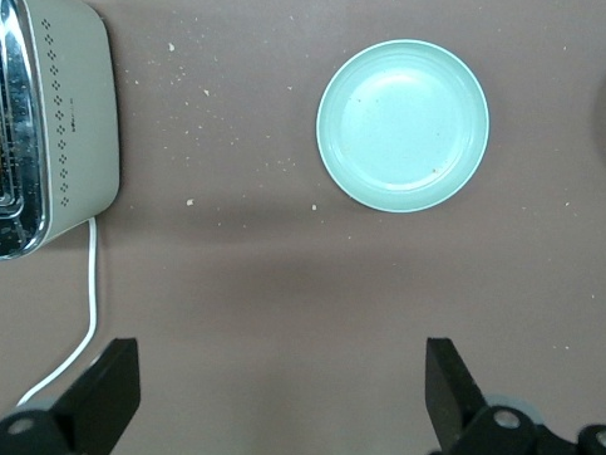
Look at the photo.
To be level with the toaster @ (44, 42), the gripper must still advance 26.2 cm.
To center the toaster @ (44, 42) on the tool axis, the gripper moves 22.2 cm to the left and 14.4 cm up.
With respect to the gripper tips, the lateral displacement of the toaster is 22.2 cm to the left.
